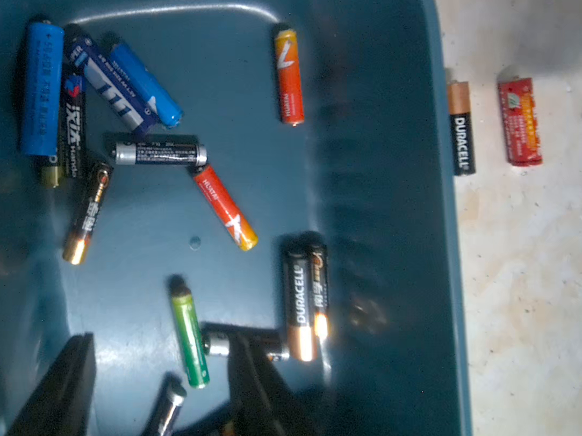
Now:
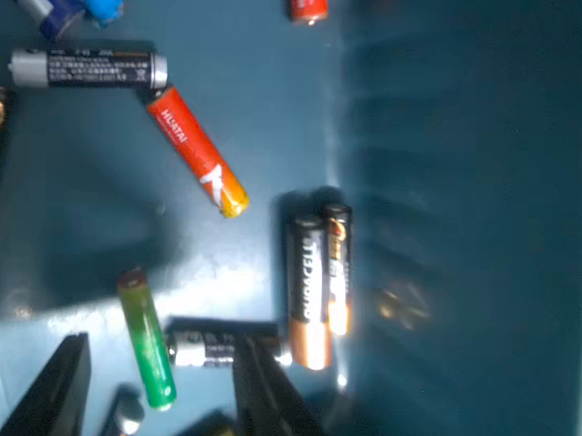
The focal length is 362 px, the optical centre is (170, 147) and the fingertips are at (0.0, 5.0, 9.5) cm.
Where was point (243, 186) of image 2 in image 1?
[254, 229]
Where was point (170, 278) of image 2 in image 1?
[205, 292]
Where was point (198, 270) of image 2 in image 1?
[223, 287]
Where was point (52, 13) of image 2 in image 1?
[142, 124]
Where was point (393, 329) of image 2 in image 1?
[360, 335]
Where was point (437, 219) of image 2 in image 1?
[384, 254]
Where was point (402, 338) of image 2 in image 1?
[367, 341]
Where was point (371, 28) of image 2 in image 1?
[332, 128]
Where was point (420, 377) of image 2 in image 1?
[381, 371]
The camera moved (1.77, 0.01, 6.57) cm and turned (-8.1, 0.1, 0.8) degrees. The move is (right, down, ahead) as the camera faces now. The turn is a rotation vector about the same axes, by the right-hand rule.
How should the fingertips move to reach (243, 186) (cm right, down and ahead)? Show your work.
In image 1: (254, 229)
Lens distortion: small, but non-square pixels can throw off triangulation
Depth ~ 12.3 cm
Right of the camera = (x - centre x) * depth / focal length = (243 - 170) * 12.3 / 362 = 2.5 cm
Down from the camera = (y - centre y) * depth / focal length = (186 - 147) * 12.3 / 362 = 1.3 cm
Offset = (right, down, depth) - fingertips = (2.5, 1.3, 12.3) - (0.0, 5.0, 9.5) = (2.5, -3.7, 2.8) cm
Is that point where the fingertips would close? no
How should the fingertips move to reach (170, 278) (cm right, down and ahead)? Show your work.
In image 1: (205, 292)
Lens distortion: small, but non-square pixels can throw off triangulation
Depth ~ 12.2 cm
Right of the camera ~ 0.0 cm
Down from the camera ~ 4.2 cm
Offset = (right, down, depth) - fingertips = (0.0, 4.2, 12.2) - (0.0, 5.0, 9.5) = (0.0, -0.8, 2.7) cm
Is that point where the fingertips would close? no
